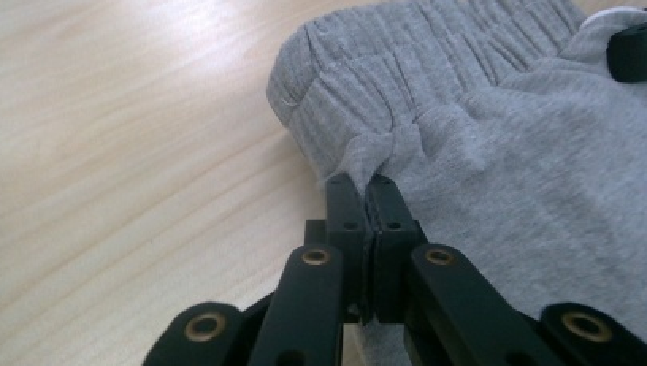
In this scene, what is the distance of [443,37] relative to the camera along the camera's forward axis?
0.494ft

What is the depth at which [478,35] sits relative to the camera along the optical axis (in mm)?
157

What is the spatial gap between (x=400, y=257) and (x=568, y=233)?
0.055m

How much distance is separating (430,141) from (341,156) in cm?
3.0

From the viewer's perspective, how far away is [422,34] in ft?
0.487

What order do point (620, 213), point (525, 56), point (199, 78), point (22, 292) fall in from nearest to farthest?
point (620, 213) < point (22, 292) < point (525, 56) < point (199, 78)

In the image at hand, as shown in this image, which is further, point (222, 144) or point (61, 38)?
point (61, 38)

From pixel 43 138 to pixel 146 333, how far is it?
100mm

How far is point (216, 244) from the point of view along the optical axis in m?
0.134

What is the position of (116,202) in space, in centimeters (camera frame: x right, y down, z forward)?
(-8.4, 0.8, 13.9)

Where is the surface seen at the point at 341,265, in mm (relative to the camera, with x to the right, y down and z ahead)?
(4, 16, 67)

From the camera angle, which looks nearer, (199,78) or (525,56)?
(525,56)

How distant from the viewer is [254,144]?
0.157 metres

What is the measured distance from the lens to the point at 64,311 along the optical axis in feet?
0.391

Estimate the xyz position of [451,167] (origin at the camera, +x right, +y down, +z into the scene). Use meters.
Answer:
(0.037, -0.005, 0.100)

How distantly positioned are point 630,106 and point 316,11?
0.526ft

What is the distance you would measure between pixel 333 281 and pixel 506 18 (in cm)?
16.1

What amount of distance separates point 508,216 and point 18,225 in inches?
6.83

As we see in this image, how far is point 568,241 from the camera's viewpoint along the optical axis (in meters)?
0.095

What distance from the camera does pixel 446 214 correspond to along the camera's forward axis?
9.8cm

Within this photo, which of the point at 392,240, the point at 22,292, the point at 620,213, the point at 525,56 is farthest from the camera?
the point at 525,56

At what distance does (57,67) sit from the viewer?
0.170m

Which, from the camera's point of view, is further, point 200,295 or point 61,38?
point 61,38
